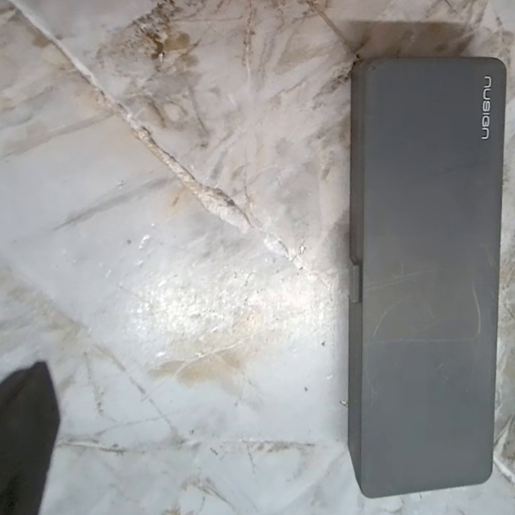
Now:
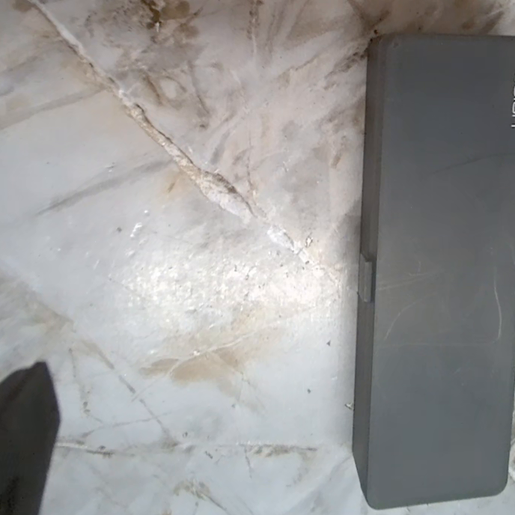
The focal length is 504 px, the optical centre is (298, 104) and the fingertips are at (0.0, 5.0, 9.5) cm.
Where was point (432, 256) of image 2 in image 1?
[414, 259]
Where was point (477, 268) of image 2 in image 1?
[455, 269]
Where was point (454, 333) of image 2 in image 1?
[436, 330]
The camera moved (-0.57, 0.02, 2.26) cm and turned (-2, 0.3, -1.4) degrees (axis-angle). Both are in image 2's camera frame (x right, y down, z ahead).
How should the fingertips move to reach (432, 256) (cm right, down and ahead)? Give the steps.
In image 1: (414, 259)
Lens distortion: small
With the camera's turn undone = (414, 259) rotated by (2, -0.3, 1.4) degrees = (407, 242)
Disparity in x = 407 - 432 = -25 px
Pixels from centre = 407 - 298 = 109 px
Depth = (focal length * move right - pixels from centre * move ahead) / disparity = (504 * (-0.57) - 109 * 2.26) / (-25) = (-287.28 - 246.34) / (-25) = -533.62 / (-25) = 21.3 cm
Right of the camera: about 5.6 cm
Down from the camera: about 6.0 cm
From the fingertips = (right, down, depth) - fingertips = (5.6, 6.0, 21.3) - (0.0, 5.0, 9.5) = (5.6, 1.0, 11.8) cm
Between the fingers? no
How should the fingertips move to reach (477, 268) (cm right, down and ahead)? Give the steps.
In image 1: (455, 269)
Lens distortion: small
With the camera's turn undone = (455, 269) rotated by (2, -0.3, 1.4) degrees = (447, 253)
Disparity in x = 447 - 477 = -30 px
Pixels from centre = 447 - 298 = 149 px
Depth = (focal length * move right - pixels from centre * move ahead) / disparity = (504 * (-0.57) - 149 * 2.26) / (-30) = (-287.28 - 336.74) / (-30) = -624.02 / (-30) = 20.8 cm
Right of the camera: about 7.4 cm
Down from the camera: about 6.3 cm
From the fingertips = (right, down, depth) - fingertips = (7.4, 6.3, 20.8) - (0.0, 5.0, 9.5) = (7.4, 1.3, 11.3) cm
Between the fingers? no
